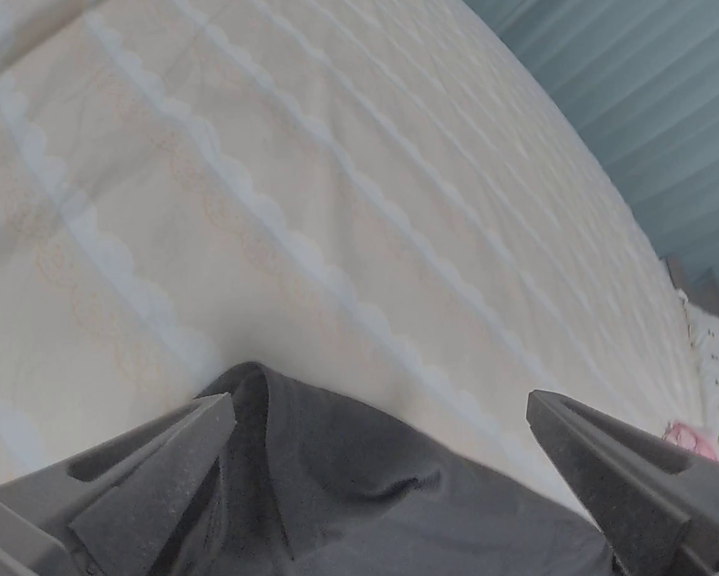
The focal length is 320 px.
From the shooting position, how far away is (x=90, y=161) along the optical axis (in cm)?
12.4

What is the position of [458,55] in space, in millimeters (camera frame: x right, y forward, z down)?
(164, 434, -382)

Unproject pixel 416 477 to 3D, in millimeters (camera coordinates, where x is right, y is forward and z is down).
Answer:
(29, 161, 102)

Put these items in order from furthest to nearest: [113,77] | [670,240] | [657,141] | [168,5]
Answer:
[670,240] → [657,141] → [168,5] → [113,77]

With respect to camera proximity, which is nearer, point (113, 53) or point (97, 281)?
point (97, 281)

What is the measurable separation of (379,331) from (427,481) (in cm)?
8.8

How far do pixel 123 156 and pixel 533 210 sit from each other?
1.325ft

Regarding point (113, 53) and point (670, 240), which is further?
point (670, 240)

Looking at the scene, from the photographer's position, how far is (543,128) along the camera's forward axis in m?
0.54

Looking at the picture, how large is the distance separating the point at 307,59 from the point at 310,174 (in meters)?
0.13

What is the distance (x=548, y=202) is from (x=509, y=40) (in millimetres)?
972

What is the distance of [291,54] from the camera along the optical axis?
0.724ft

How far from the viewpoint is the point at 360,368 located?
170mm

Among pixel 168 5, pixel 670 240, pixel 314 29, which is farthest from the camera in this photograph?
pixel 670 240

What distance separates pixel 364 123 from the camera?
0.781 feet

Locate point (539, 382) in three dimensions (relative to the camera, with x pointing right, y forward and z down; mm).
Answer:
(151, 249, 84)

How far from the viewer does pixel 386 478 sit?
0.500 feet

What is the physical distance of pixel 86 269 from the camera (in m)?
0.12

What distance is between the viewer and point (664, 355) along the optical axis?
21.01 inches

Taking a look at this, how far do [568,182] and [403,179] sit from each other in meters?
0.44

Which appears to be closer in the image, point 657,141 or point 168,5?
point 168,5

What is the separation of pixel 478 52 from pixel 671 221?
47.92 inches

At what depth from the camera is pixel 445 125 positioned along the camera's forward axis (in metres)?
0.31
